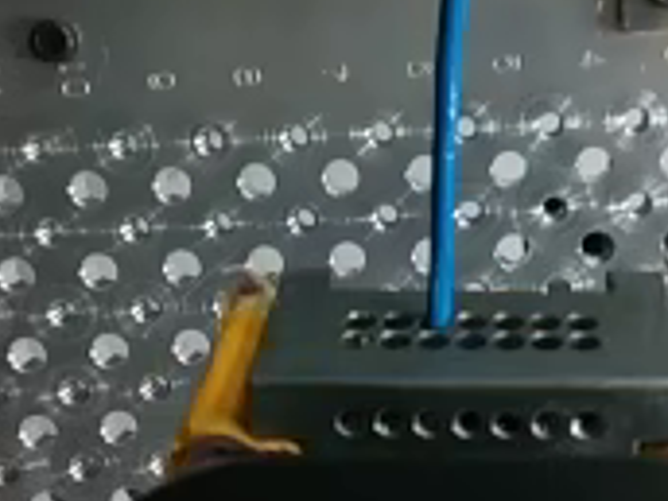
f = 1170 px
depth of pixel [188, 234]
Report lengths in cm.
Roughly 28.9 centimetres
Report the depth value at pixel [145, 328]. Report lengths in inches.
Roughly 11.6 inches
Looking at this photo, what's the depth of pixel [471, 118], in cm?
Roughly 27.5 centimetres
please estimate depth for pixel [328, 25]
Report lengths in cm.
Roughly 27.5 centimetres
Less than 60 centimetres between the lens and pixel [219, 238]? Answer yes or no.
Yes
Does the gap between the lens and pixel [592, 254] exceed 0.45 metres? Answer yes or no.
No
